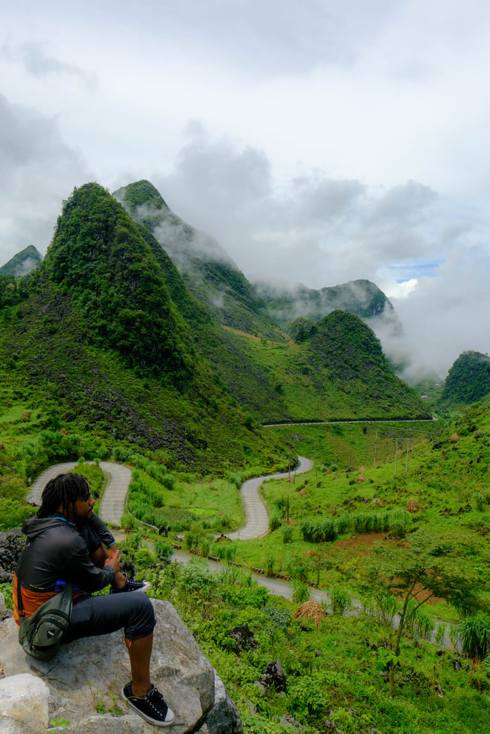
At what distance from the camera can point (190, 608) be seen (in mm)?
10281

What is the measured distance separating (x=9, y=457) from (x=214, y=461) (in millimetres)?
27841

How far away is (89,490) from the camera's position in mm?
4410

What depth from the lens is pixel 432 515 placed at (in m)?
24.2

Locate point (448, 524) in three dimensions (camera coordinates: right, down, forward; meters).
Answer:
(11.44, 8.89, 22.34)

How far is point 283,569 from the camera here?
20500 mm

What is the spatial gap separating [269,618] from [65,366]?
162 feet

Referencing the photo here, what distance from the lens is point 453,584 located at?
35.8 ft

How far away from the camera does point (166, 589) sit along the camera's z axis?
35.1ft

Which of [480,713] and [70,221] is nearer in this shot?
[480,713]

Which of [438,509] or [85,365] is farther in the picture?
[85,365]

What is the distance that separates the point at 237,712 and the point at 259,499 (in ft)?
125

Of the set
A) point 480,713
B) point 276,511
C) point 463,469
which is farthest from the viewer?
point 276,511

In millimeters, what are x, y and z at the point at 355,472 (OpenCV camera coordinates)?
(10366, 9945, 37375)

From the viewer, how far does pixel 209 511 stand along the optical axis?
3459 centimetres

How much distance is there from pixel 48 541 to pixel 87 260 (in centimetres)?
7529

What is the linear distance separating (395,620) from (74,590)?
53.5ft

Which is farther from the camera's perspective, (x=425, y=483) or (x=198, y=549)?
(x=425, y=483)

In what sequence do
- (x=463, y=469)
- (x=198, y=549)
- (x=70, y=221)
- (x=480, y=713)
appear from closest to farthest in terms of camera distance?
1. (x=480, y=713)
2. (x=198, y=549)
3. (x=463, y=469)
4. (x=70, y=221)

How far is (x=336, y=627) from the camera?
13719mm

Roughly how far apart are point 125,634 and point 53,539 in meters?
1.24

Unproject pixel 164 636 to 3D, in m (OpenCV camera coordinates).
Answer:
(-1.01, 3.38, 4.97)

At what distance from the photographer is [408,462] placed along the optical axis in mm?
34969
